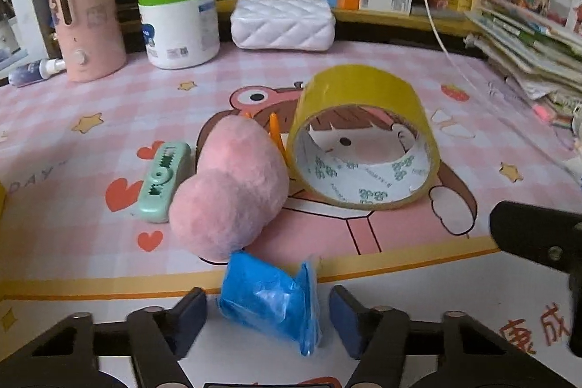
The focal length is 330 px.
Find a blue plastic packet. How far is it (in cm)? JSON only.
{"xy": [272, 307], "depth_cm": 14.4}
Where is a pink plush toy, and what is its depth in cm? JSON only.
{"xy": [230, 189], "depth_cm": 15.7}
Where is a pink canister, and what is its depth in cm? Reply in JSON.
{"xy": [85, 18], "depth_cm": 29.0}
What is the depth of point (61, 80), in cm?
36.4
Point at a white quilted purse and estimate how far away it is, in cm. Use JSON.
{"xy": [283, 23], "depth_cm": 33.6}
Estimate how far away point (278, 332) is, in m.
0.15
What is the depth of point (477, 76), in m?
0.37
